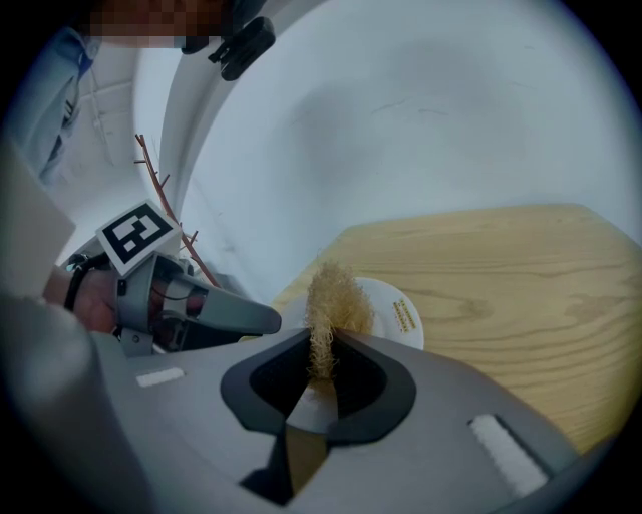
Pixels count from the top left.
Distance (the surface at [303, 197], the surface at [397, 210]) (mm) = 254
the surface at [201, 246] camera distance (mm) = 1342
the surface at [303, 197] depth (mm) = 416
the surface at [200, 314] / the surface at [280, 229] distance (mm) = 476
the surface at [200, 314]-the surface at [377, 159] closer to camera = surface at [200, 314]
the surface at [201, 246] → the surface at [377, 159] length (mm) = 1753
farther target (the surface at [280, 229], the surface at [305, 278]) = surface at [280, 229]
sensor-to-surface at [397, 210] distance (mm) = 308
